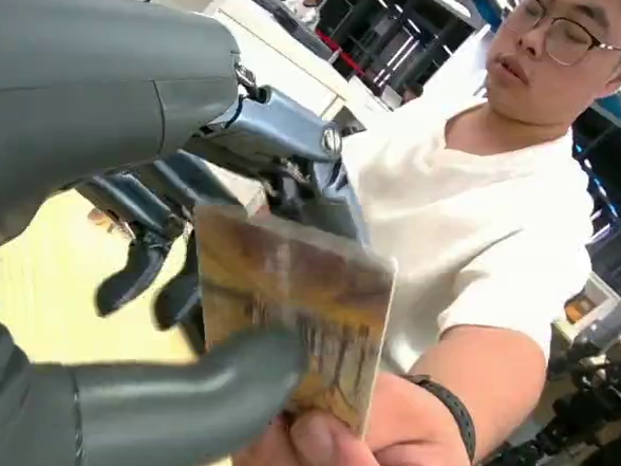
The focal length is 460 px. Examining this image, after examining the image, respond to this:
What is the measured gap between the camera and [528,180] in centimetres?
64.4

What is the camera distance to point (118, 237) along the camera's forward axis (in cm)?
46.4

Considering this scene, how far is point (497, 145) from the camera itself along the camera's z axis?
67.0 cm

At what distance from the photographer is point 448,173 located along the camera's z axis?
0.685 metres

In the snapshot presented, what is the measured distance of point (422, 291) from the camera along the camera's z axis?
66.5 centimetres

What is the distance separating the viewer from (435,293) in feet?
2.167
